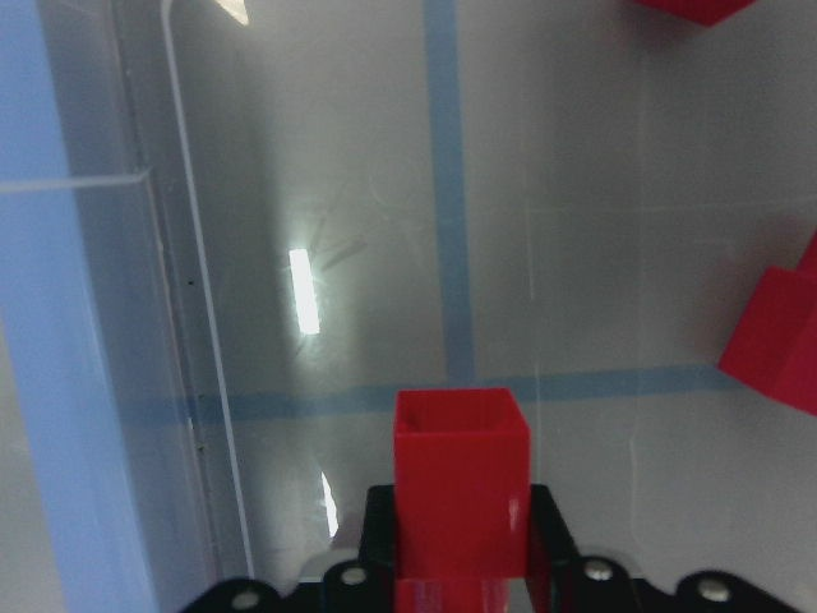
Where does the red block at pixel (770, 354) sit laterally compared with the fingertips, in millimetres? The left/right displacement of the red block at pixel (770, 354) relative to the tool tip is 90 millimetres right.
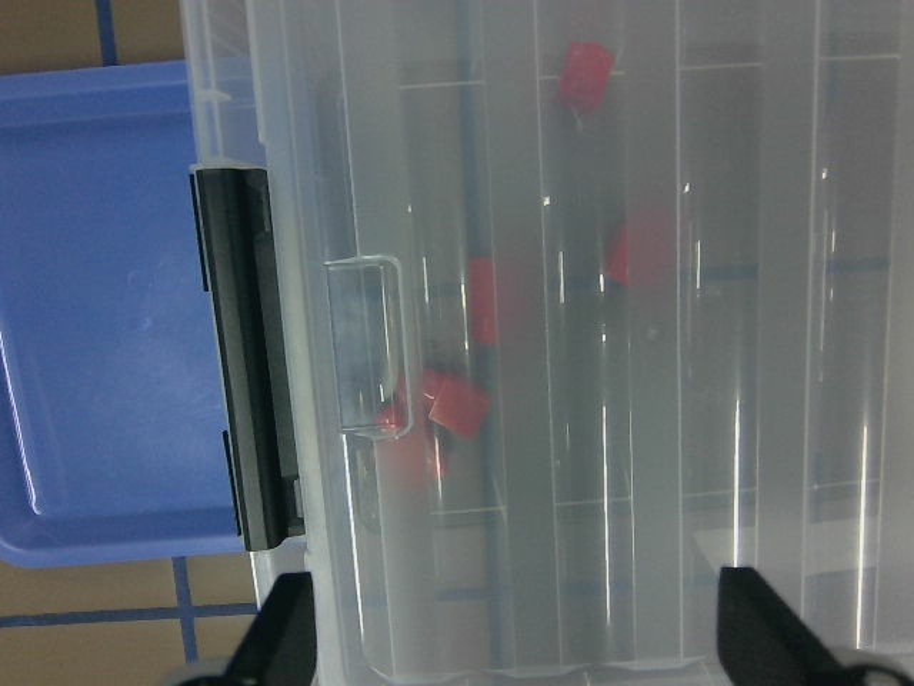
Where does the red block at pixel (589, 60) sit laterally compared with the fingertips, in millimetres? The left/right displacement of the red block at pixel (589, 60) relative to the tool tip is 62 millimetres right.
